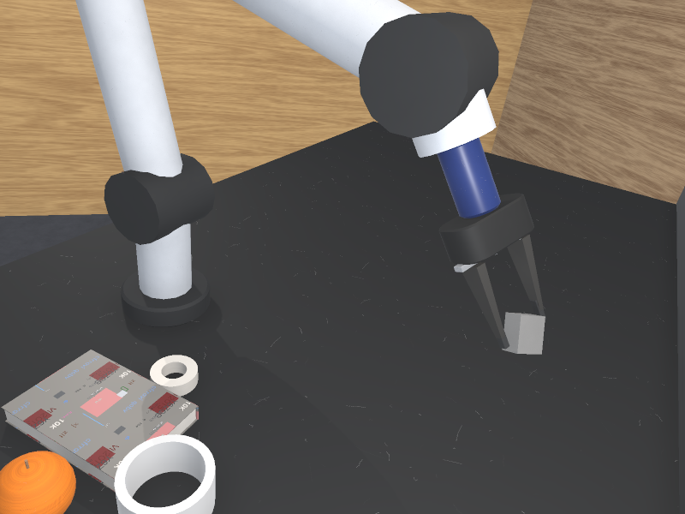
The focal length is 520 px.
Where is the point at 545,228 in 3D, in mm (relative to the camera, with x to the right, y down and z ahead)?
(498, -70, 1277)

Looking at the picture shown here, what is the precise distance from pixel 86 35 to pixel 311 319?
0.500 m

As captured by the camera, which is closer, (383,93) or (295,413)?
(383,93)

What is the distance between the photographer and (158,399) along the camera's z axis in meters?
0.631

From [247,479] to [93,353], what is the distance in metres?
0.273

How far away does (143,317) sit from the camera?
0.769 metres

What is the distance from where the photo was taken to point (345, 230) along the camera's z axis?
44.72 inches

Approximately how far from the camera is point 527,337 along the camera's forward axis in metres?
0.546

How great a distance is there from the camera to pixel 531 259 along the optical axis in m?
0.545

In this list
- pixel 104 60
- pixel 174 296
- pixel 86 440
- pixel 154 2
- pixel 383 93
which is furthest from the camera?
pixel 154 2

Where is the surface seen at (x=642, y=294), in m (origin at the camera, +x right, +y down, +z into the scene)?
(0.605, 0.075, 1.050)

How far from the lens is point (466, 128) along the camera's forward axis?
18.51 inches

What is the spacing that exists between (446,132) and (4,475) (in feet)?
1.683

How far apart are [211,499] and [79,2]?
0.585 metres

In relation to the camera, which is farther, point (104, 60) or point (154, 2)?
point (154, 2)

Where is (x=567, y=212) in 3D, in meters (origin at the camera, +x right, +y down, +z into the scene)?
(0.598, -0.120, 1.387)

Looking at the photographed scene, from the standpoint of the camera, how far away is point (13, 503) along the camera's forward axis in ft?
1.529

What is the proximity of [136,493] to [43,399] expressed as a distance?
16.8cm

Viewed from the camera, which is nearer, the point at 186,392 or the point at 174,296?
the point at 186,392

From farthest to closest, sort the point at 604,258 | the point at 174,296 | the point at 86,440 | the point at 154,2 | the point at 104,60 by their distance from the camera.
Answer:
the point at 154,2
the point at 604,258
the point at 174,296
the point at 104,60
the point at 86,440

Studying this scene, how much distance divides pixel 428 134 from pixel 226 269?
0.560m

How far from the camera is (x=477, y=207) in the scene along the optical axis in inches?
19.88

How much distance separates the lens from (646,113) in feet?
7.937
